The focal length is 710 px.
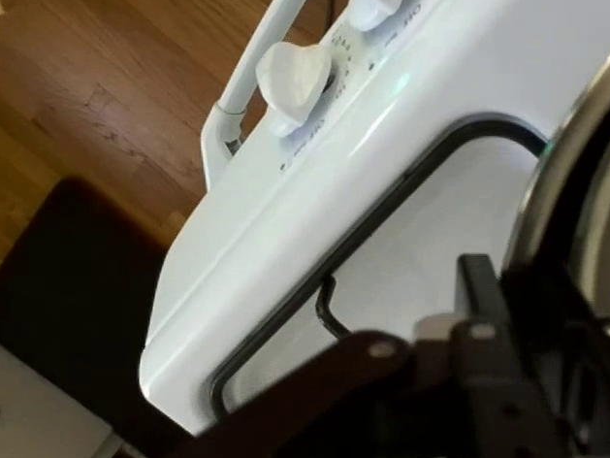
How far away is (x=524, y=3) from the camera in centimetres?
25.7

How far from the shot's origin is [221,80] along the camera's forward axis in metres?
1.35

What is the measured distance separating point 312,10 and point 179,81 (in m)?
0.30

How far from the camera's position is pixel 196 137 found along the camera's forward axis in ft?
4.67

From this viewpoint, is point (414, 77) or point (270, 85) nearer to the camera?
point (414, 77)

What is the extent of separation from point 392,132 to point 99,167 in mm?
1310

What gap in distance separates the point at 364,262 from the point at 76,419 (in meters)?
1.59

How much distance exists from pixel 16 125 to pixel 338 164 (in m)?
1.36

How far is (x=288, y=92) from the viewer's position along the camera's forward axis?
342mm

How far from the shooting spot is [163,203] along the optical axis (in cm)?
151.8

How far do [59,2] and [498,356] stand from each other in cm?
141.2

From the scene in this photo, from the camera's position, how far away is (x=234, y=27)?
4.252 feet

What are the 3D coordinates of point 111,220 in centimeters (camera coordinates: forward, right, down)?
(154.6, -40.4, -1.8)

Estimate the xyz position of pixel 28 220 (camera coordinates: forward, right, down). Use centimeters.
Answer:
(162.7, -60.0, -1.8)

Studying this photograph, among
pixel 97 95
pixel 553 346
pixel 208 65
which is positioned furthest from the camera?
pixel 97 95

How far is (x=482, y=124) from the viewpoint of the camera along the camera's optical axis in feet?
0.93

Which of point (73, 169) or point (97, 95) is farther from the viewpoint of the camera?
point (73, 169)

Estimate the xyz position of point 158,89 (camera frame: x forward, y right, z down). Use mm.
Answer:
(1397, -278, -267)

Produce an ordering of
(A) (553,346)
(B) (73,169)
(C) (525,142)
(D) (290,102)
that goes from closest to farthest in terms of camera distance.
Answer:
1. (A) (553,346)
2. (C) (525,142)
3. (D) (290,102)
4. (B) (73,169)

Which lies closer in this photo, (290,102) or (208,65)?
(290,102)

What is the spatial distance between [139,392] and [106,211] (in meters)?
0.47

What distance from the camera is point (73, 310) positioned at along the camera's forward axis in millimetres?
1681

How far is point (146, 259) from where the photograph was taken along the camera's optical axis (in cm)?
156.7
